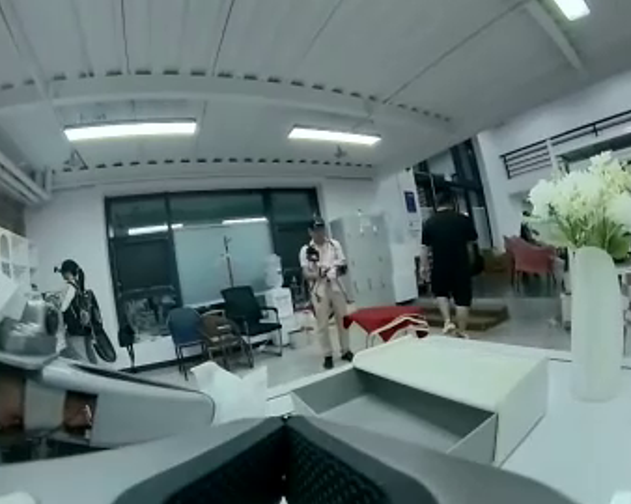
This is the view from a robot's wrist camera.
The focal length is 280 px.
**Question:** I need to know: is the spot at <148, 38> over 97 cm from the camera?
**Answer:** Yep

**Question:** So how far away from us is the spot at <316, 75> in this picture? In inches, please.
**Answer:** 97.6

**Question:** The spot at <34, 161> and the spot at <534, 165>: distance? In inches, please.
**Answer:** 265.0

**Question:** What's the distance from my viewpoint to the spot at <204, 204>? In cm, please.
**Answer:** 395.7

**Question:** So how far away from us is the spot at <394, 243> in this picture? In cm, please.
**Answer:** 464.3

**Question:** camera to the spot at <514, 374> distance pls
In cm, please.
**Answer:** 26.5

